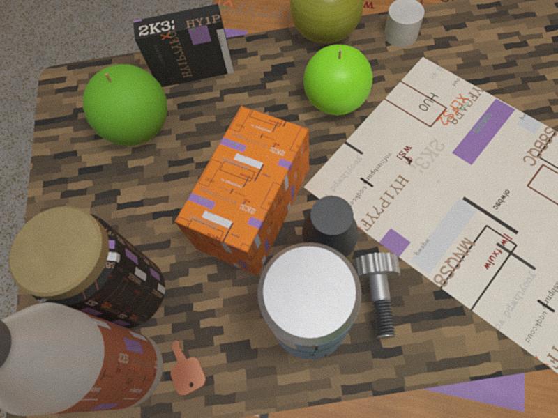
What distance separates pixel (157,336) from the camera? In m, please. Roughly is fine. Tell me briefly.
Roughly 0.39 metres from the viewpoint.
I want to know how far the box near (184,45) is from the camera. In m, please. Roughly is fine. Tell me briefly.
The box near (184,45) sits about 0.45 metres away.
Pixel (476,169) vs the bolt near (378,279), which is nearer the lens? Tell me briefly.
The bolt near (378,279), by the look of it.
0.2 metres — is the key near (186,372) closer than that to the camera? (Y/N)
N
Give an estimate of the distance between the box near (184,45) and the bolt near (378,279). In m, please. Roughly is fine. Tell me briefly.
Somewhere around 0.30 metres.
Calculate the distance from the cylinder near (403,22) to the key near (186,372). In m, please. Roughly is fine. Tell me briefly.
approx 0.41 metres
